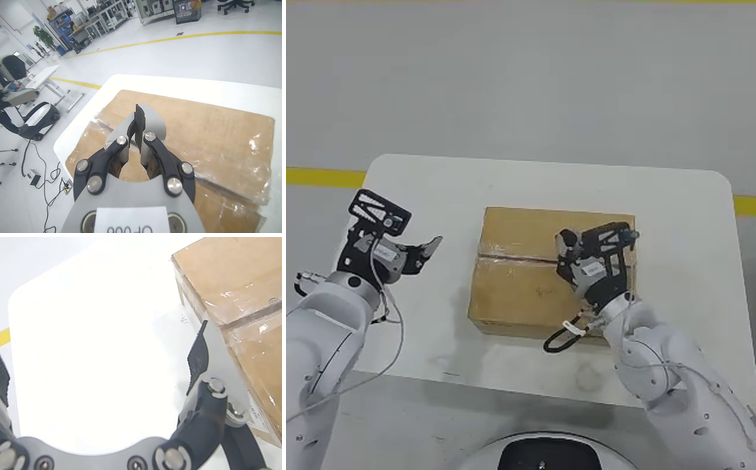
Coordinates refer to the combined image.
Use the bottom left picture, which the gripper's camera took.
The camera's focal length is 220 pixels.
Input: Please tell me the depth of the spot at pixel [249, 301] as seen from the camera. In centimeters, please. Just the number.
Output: 24.3
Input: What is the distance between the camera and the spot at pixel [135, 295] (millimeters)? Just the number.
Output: 464
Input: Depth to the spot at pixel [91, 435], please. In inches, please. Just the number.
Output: 17.0
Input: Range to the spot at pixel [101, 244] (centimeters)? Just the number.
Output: 50.7
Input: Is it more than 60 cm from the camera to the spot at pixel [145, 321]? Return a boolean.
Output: false
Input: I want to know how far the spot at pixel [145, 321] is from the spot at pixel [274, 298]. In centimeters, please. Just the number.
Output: 24.6
